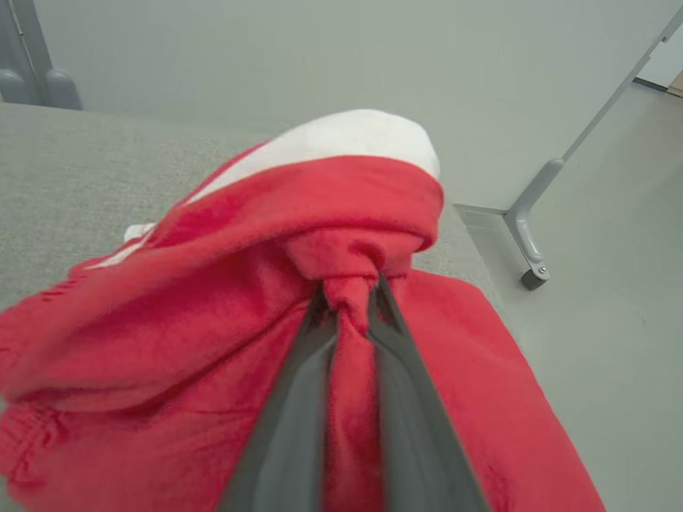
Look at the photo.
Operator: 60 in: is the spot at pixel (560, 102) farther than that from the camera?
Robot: no
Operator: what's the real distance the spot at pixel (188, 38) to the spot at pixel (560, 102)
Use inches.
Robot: approximately 26.2 in
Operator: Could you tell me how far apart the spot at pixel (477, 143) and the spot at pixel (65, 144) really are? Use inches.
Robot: approximately 27.0 in
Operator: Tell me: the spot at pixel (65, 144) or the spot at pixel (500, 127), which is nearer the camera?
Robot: the spot at pixel (65, 144)
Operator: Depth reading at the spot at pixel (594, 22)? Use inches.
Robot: approximately 21.8 in
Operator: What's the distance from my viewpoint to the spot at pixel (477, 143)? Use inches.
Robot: approximately 28.3 in
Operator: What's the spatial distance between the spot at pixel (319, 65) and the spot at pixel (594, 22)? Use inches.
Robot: approximately 17.8 in
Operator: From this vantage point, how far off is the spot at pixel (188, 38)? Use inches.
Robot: approximately 20.2 in
